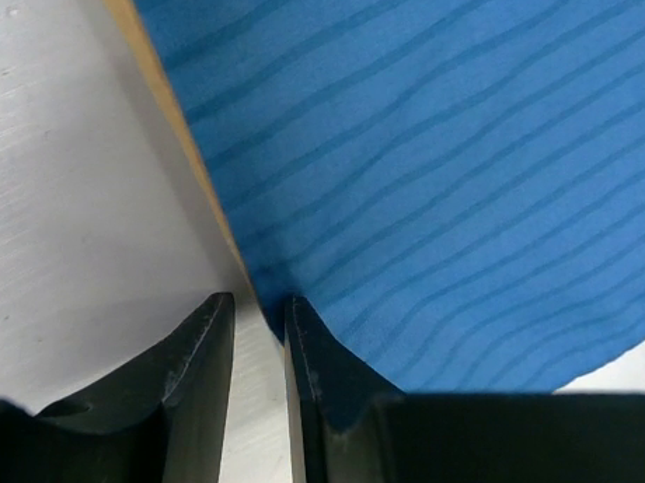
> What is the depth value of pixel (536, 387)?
Close to 21.5 centimetres.
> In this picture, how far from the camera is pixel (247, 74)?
Its depth is about 11.4 centimetres.
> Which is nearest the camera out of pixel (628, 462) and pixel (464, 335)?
pixel (628, 462)
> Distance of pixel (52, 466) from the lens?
About 4.3 centimetres.
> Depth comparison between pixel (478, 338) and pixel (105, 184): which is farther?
The farther one is pixel (478, 338).
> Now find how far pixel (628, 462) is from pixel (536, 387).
Around 19.8 centimetres, point to point.
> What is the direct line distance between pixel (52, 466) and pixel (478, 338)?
Looks like 16.8 centimetres.
